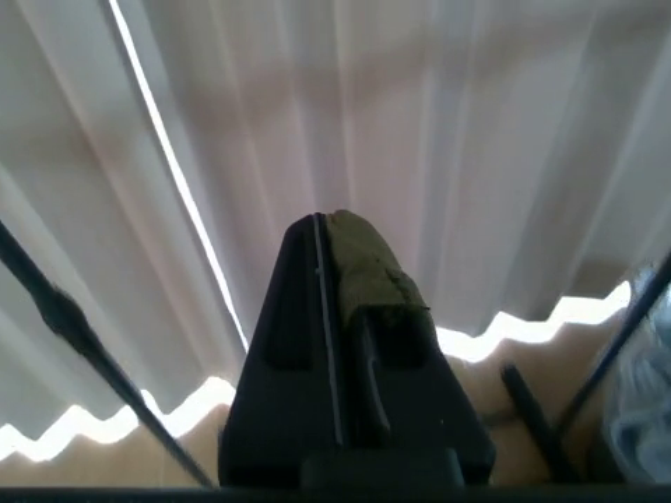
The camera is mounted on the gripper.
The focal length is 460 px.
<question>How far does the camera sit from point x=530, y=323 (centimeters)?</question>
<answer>~111.5 centimeters.</answer>
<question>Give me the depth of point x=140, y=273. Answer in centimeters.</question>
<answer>~74.7 centimeters.</answer>
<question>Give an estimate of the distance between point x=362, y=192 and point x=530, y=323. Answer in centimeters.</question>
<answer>~62.9 centimeters.</answer>
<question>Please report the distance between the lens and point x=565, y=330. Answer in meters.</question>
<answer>~1.130 meters.</answer>
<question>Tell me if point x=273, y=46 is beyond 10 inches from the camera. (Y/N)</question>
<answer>Y.</answer>
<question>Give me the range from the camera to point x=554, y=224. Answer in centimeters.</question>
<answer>~88.5 centimeters.</answer>
